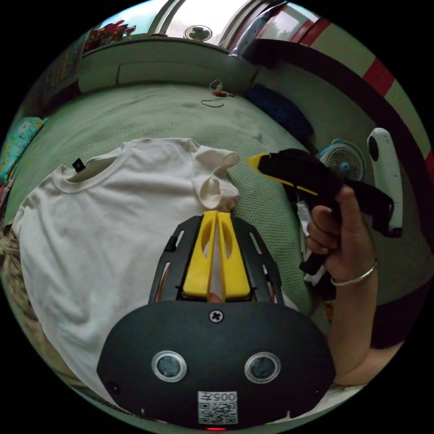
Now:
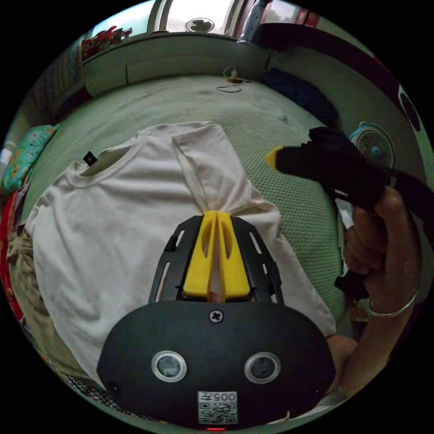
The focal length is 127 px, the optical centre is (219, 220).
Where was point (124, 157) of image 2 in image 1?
[111, 166]
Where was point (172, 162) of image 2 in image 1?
[156, 175]
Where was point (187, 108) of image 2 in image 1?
[171, 122]
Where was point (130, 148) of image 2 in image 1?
[116, 159]
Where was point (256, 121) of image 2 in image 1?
[233, 140]
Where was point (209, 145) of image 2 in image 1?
[189, 161]
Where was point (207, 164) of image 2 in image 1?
[187, 179]
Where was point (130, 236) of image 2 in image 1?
[117, 242]
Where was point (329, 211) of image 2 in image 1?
[294, 220]
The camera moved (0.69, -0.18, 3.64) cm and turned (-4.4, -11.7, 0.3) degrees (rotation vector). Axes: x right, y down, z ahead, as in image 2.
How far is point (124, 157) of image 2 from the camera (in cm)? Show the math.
In image 1: (111, 166)
Lens distortion: too large to triangulate
Depth ≈ 20.9 cm
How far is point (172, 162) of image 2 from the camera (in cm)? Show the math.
In image 1: (156, 175)
Lens distortion: too large to triangulate
Depth ≈ 22.3 cm
